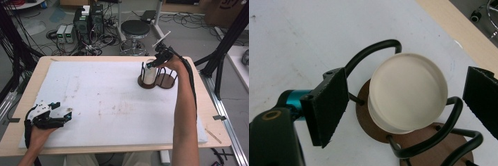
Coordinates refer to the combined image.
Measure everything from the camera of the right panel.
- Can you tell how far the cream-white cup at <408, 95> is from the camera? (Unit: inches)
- ~4.1 inches
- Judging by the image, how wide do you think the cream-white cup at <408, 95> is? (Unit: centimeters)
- ~5.4 centimeters
